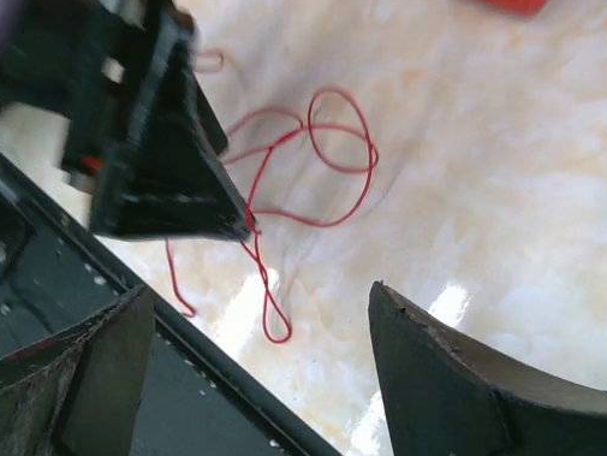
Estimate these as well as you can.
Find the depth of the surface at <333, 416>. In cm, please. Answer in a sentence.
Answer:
Seen from the camera, the surface at <333, 416> lies at a depth of 26 centimetres.
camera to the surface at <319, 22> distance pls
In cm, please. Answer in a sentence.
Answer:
From the lens, the surface at <319, 22> is about 33 centimetres away.
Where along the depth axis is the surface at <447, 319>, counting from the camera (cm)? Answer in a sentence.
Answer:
The surface at <447, 319> lies at roughly 25 centimetres from the camera.
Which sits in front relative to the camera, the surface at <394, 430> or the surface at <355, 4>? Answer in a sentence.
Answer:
When the surface at <394, 430> and the surface at <355, 4> are compared by distance to the camera, the closer is the surface at <394, 430>.
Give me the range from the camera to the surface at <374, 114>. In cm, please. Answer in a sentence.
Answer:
The z-distance from the camera to the surface at <374, 114> is 30 centimetres.
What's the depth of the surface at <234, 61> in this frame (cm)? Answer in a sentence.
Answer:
The camera is separated from the surface at <234, 61> by 36 centimetres.
